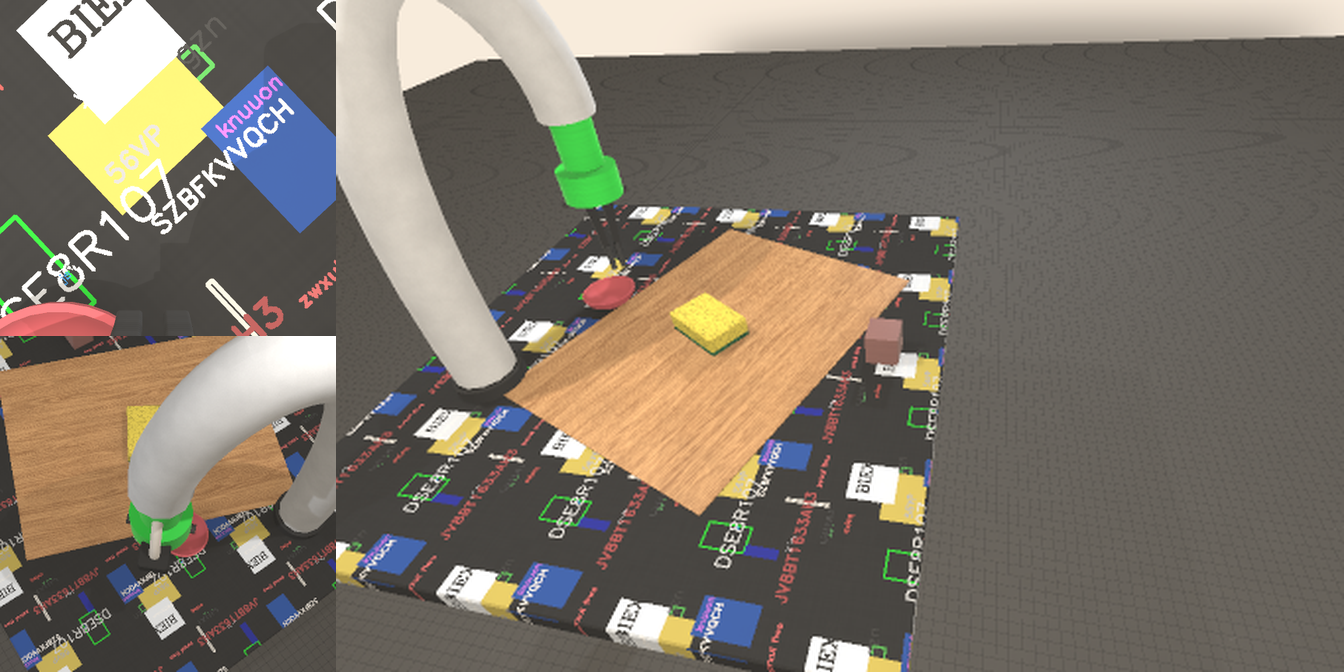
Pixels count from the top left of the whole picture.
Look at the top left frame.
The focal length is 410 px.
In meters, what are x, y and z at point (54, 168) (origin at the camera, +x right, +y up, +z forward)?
(-0.046, 0.000, 0.166)

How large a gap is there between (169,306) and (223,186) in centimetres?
5.3

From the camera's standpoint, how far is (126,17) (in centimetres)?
16.5

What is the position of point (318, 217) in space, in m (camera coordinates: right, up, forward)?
(0.060, -0.020, 0.166)

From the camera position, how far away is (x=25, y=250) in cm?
16.7

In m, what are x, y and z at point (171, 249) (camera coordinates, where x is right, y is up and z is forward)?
(0.001, -0.033, 0.167)

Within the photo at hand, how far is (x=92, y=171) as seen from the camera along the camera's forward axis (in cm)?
16.6

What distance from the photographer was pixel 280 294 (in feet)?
0.547

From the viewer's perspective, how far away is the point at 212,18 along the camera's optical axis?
0.165 meters

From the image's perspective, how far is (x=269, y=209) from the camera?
0.545ft

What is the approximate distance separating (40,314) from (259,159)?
102 millimetres

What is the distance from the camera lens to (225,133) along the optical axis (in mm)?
166

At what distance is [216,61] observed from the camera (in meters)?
0.165

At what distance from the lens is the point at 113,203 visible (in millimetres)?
167

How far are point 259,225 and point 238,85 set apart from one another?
5.7 cm
